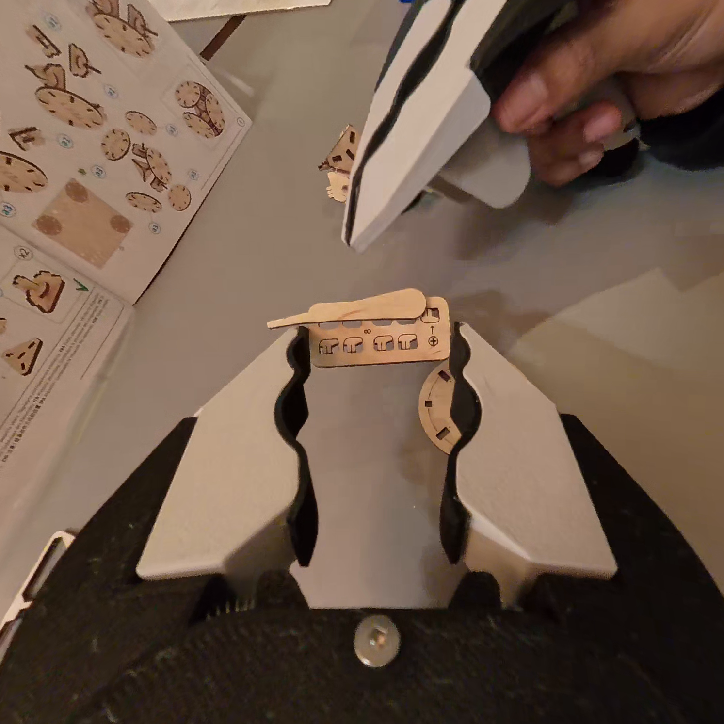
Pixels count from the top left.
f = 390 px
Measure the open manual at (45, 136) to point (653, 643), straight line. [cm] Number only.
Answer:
32.9
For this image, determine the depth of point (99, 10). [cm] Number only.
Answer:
25.5
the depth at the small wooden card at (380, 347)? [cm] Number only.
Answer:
15.0
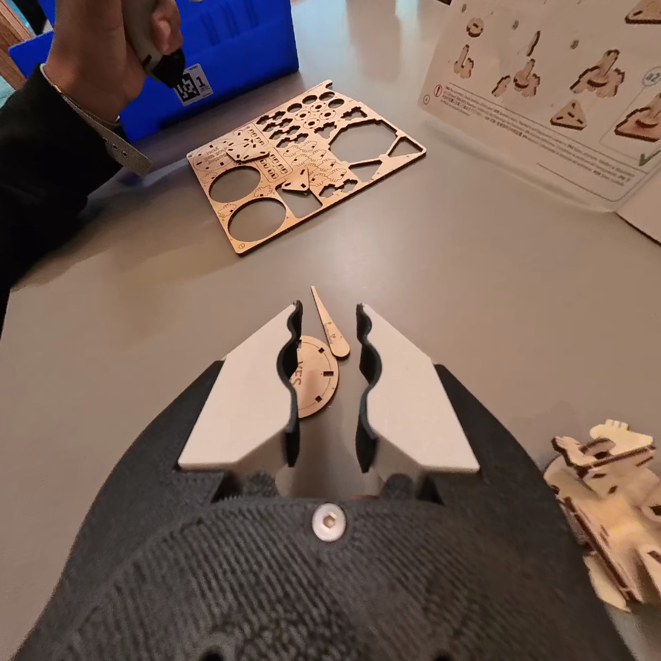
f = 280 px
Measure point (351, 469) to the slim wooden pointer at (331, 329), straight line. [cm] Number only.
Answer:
8.3
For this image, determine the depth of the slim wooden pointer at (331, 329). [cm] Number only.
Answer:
18.1
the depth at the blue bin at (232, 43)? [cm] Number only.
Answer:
30.6
